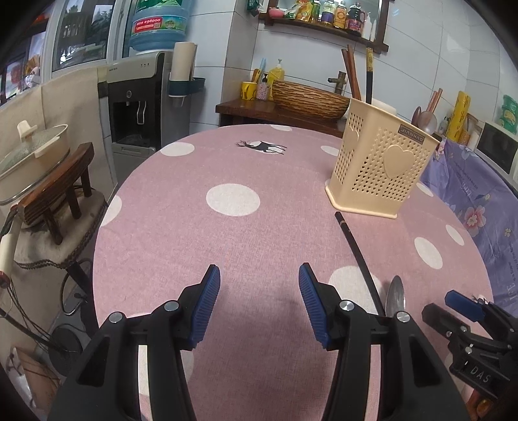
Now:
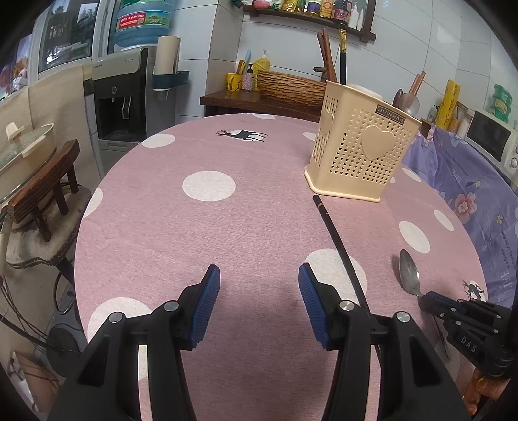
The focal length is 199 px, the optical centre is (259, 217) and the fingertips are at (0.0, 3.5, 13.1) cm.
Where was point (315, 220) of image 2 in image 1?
[338, 237]
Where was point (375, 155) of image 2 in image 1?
[395, 174]
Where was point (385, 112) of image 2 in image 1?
[407, 132]
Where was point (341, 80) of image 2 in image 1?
[366, 99]
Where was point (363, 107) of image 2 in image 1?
[387, 127]
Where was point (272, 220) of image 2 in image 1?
[297, 237]
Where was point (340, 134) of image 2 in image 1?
[364, 152]
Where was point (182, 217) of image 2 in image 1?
[207, 232]
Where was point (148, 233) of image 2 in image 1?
[172, 247]
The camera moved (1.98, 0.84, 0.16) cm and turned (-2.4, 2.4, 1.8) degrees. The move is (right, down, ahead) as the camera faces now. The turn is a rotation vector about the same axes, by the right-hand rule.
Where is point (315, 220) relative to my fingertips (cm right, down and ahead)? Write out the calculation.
In image 1: (338, 237)
Lens distortion: too large to triangulate
Depth: about 23.2 cm
Right of the camera: about 6.7 cm
Down from the camera: about 0.3 cm
Offset = (right, down, depth) - fingertips = (6.7, 0.3, 23.2) - (0.0, 3.5, 13.1) = (6.7, -3.2, 10.1) cm
Is that point where the fingertips would close? no
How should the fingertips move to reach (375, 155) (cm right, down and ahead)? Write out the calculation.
In image 1: (395, 174)
Lens distortion: too large to triangulate
Depth: about 23.0 cm
Right of the camera: about 15.8 cm
Down from the camera: about -8.4 cm
Offset = (right, down, depth) - fingertips = (15.8, -8.4, 23.0) - (0.0, 3.5, 13.1) = (15.8, -11.9, 9.9) cm
Is that point where the fingertips would close? no
